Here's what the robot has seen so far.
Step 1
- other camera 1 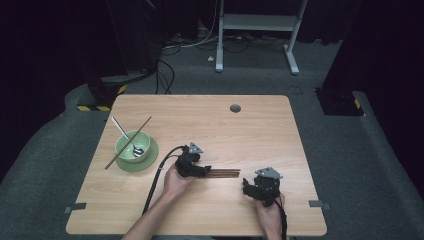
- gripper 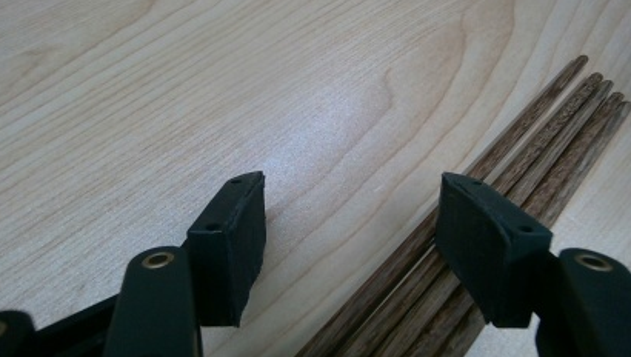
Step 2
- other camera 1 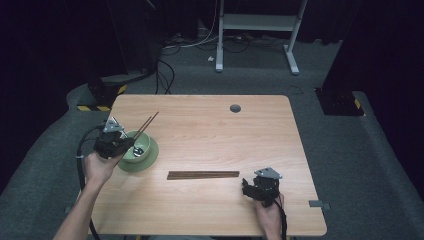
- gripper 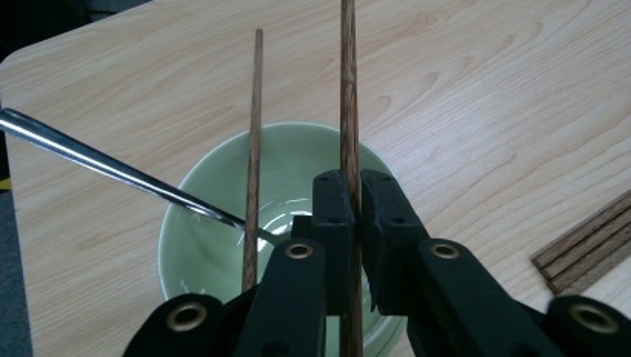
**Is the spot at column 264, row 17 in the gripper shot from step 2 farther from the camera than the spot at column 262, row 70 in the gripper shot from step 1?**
yes

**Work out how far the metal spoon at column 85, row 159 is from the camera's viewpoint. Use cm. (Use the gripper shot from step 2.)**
14.7 centimetres

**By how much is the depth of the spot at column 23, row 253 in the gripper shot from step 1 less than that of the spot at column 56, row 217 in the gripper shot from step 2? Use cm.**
14.5 centimetres

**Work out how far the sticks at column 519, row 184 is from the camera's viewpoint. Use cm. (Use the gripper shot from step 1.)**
11.7 centimetres

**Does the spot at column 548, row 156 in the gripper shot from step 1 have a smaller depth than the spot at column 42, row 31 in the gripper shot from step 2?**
yes

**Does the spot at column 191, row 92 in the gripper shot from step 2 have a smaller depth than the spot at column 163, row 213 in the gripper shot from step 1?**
no

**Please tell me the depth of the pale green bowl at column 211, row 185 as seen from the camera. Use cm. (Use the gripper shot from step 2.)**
18.3 centimetres

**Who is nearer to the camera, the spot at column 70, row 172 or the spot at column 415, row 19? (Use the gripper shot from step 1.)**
the spot at column 70, row 172

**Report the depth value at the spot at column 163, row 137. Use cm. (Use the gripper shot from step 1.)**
11.9 centimetres

